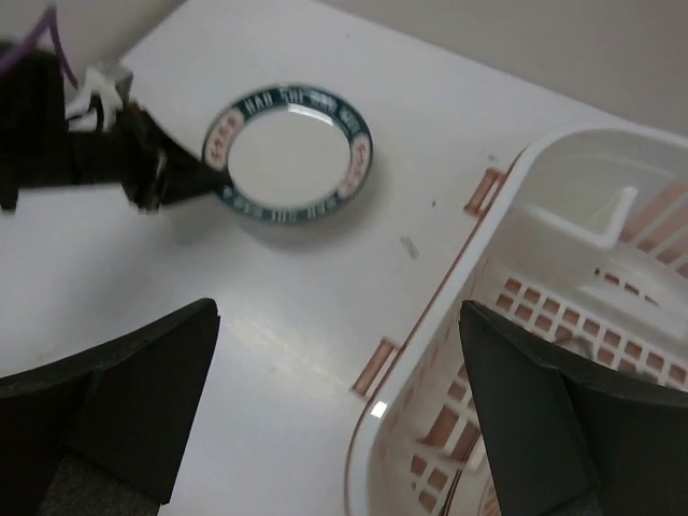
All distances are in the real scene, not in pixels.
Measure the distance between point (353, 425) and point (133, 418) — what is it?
0.356m

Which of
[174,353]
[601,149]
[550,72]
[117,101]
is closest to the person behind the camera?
[174,353]

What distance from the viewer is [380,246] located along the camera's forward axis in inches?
19.63

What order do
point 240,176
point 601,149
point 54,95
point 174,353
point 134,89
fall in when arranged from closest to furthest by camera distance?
point 174,353 < point 54,95 < point 601,149 < point 240,176 < point 134,89

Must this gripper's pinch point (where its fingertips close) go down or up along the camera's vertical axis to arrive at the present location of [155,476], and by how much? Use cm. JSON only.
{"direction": "down", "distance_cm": 3.6}

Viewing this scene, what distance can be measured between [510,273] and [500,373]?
0.377 m

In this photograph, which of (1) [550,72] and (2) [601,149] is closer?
(2) [601,149]

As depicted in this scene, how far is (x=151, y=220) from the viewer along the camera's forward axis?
0.531m

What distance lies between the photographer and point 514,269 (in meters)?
0.459

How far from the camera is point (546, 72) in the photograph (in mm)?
565

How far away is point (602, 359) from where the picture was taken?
421 millimetres

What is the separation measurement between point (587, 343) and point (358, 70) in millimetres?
469

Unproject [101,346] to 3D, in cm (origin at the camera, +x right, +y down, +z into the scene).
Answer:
(-5.9, 2.2, 9.8)

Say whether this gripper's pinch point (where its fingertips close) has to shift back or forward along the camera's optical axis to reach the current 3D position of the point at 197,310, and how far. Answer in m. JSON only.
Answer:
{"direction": "back", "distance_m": 0.019}

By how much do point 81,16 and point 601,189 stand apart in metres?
0.718

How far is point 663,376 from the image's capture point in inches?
16.18

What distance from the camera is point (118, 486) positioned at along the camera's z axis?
0.088m

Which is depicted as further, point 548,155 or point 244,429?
point 244,429

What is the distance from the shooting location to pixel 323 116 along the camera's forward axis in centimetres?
53.2

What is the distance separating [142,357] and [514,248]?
15.78 inches

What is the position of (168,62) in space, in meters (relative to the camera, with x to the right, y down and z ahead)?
(-0.285, -0.296, 0.644)

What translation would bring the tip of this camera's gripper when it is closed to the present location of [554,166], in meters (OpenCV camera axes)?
(0.182, -0.097, 0.220)

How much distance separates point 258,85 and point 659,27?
1.625 feet

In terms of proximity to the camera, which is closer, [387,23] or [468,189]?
[468,189]

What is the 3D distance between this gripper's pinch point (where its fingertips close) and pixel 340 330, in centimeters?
31.7

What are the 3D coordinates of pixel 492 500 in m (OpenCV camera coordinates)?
(0.125, 0.221, 0.376)

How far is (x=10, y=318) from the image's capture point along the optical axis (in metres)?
0.488
